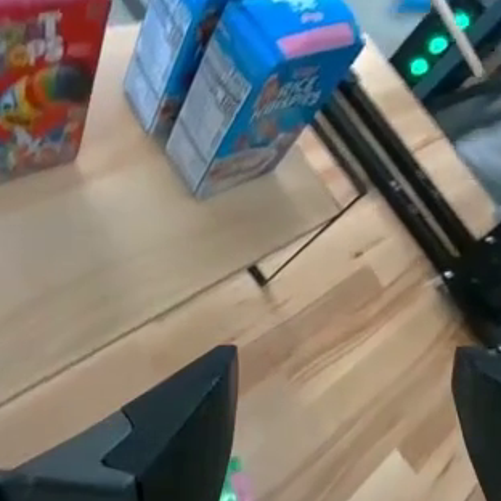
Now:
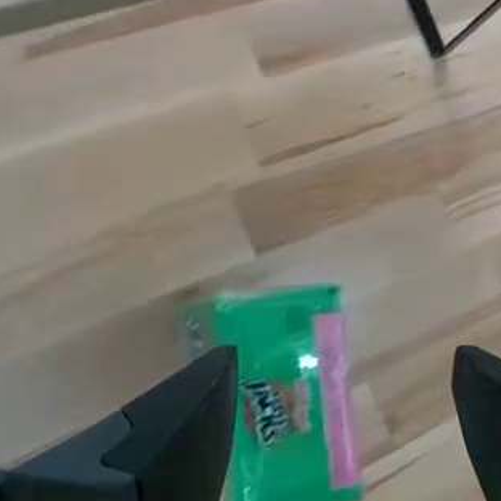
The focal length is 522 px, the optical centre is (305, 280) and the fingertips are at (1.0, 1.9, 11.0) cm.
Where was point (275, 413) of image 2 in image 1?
out of view
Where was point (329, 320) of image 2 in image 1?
[237, 475]
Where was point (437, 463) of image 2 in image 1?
out of view
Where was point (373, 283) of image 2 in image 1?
[255, 443]
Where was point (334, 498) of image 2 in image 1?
out of view
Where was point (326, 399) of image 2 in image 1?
out of view
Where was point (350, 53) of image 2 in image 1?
[207, 297]
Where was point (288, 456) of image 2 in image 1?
out of view
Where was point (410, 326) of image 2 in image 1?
[284, 466]
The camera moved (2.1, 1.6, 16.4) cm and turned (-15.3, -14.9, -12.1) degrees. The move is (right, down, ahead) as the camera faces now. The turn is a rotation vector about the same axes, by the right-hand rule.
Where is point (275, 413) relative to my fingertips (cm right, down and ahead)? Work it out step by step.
Match in image 1: out of view, so can't triangulate
Depth by eye ≈ 15.4 cm
Right of the camera = (x − centre x) × depth ÷ focal length = (275 − 305) × 15.4 ÷ 522 = -0.9 cm
Down from the camera = (y − centre y) × depth ÷ focal length = (413 − 280) × 15.4 ÷ 522 = 3.9 cm
From the fingertips = (right, down, depth) − fingertips = (-0.9, 3.9, 15.4) − (1.0, 1.9, 11.0) = (-1.9, 2.0, 4.4) cm
Between the fingers? no
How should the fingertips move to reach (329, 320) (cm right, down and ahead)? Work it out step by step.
Match in image 1: (237, 475)
Lens distortion: small
Corrected for the turn = (237, 475) rotated by (15.3, 14.9, 12.1) degrees = (351, 324)
Disparity in x = 351 − 329 = 22 px
Pixels from centre = 351 − 305 = 46 px
Depth = (focal length × move right − pixels from centre × move ahead) ÷ disparity = (522 × 2.1 − 46 × 16.4) ÷ 22 = (1096.2 − 754.4) ÷ 22 = 341.8 ÷ 22 = 15.5 cm
Right of the camera = (x − centre x) × depth ÷ focal length = (329 − 305) × 15.5 ÷ 522 = 0.7 cm
Down from the camera = (y − centre y) × depth ÷ focal length = (320 − 280) × 15.5 ÷ 522 = 1.2 cm
From the fingertips = (right, down, depth) − fingertips = (0.7, 1.2, 15.5) − (1.0, 1.9, 11.0) = (-0.3, -0.7, 4.5) cm
Between the fingers? no
